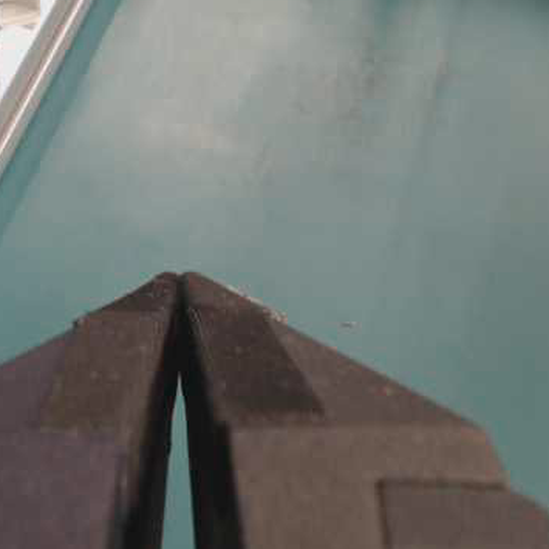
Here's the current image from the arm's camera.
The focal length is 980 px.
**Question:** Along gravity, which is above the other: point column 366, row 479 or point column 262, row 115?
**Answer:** point column 366, row 479

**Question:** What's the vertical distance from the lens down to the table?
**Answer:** 0.241 meters

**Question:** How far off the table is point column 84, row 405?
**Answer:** 0.169 meters

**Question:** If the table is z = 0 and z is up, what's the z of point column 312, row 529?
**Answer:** 0.182 meters

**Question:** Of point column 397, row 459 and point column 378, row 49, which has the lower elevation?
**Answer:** point column 378, row 49

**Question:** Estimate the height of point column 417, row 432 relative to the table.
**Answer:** 0.177 meters

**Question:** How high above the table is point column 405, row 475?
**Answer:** 0.180 meters

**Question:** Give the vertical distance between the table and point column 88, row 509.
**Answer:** 0.180 meters

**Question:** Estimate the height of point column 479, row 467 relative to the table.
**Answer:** 0.180 meters

